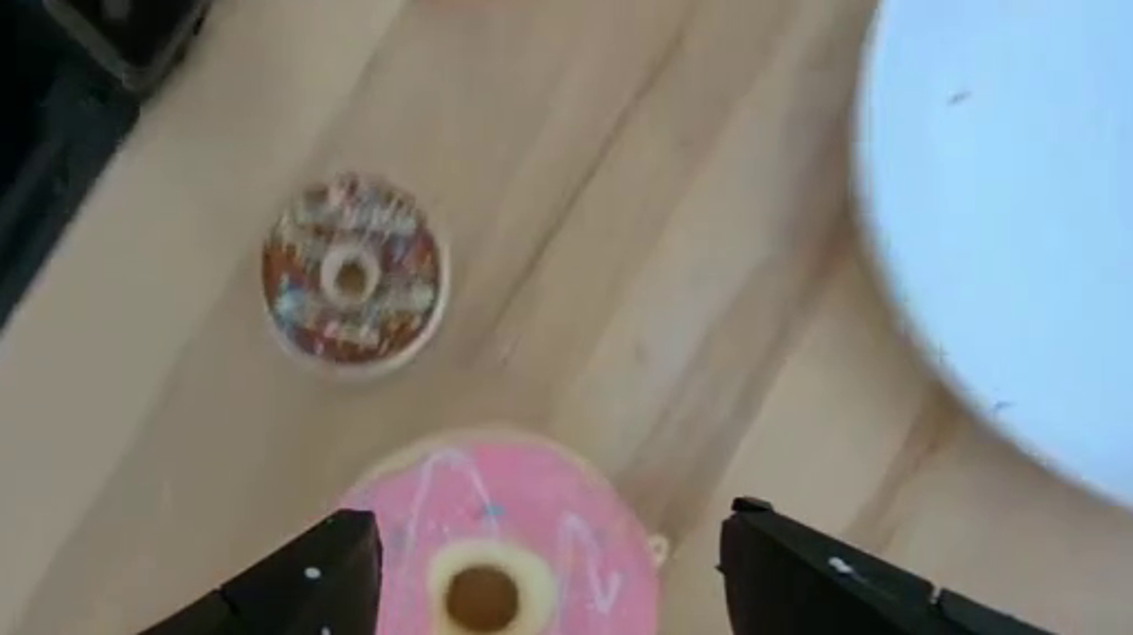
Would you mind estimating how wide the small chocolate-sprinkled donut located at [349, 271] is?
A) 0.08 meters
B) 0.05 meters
B
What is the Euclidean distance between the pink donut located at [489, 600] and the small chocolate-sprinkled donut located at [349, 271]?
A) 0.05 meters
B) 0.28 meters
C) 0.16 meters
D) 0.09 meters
D
